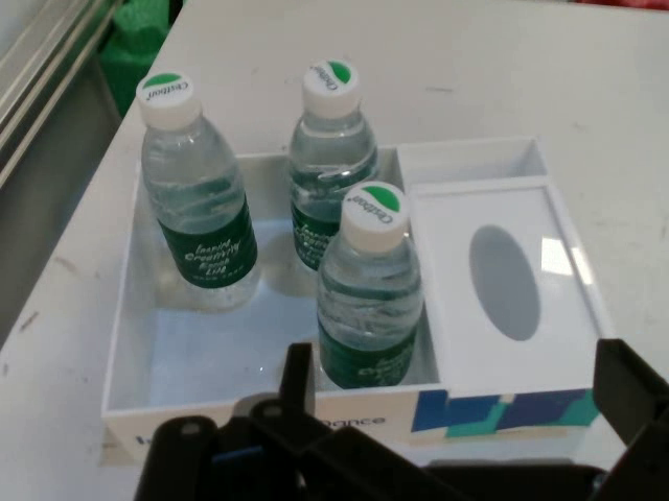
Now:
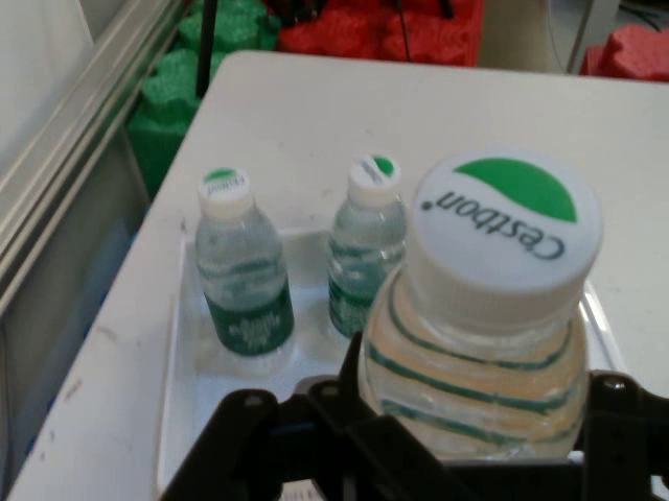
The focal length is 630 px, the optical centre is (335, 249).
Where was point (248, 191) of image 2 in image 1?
[191, 97]
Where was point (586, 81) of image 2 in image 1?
[580, 10]
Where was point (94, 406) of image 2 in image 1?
[49, 338]
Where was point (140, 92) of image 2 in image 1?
[112, 20]
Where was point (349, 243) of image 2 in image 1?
[308, 164]
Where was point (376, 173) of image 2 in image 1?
[331, 79]
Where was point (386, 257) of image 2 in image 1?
[348, 176]
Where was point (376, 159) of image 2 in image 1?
[333, 65]
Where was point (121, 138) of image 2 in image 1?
[94, 68]
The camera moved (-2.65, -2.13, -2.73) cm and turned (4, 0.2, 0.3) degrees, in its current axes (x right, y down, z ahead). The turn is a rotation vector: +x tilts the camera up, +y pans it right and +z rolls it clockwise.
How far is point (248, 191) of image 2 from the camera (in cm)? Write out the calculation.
In image 1: (191, 97)
Lens distortion: small
Without the rotation = (191, 97) rotated by (-4, -0.2, -0.3) degrees = (190, 143)
Parallax in x = 190 - 248 = -58 px
Pixels from centre = 190 - 335 = -145 px
Depth = (focal length · move right - pixels from centre · move ahead) / parallax = (630 · (-2.65) - (-145) · (-2.73)) / (-58) = (-1669.5 - 395.85) / (-58) = -2065.35 / (-58) = 35.6 cm
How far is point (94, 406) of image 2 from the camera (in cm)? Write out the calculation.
In image 1: (49, 338)
Lens distortion: small
Without the rotation = (49, 338) rotated by (-4, -0.2, -0.3) degrees = (43, 385)
Parallax in x = 43 - 94 = -51 px
Pixels from centre = 43 - 335 = -292 px
Depth = (focal length · move right - pixels from centre · move ahead) / parallax = (630 · (-2.65) - (-292) · (-2.73)) / (-51) = (-1669.5 - 797.16) / (-51) = -2466.66 / (-51) = 48.4 cm
